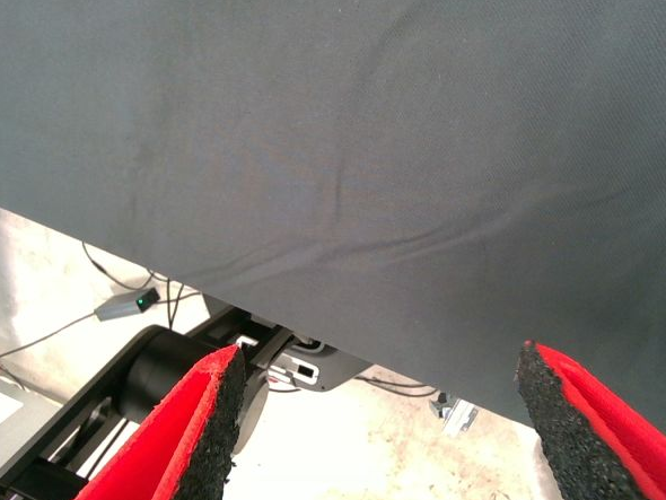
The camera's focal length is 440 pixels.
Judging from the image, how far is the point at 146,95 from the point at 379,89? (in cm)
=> approx. 12.2 centimeters
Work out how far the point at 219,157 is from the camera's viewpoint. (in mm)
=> approx. 227 millimeters
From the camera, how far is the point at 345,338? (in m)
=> approx. 0.250 meters
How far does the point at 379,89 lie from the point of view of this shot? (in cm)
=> approx. 19.0 centimeters
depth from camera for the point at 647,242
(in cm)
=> approx. 18.1 centimeters
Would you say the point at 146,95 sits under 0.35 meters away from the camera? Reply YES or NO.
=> YES
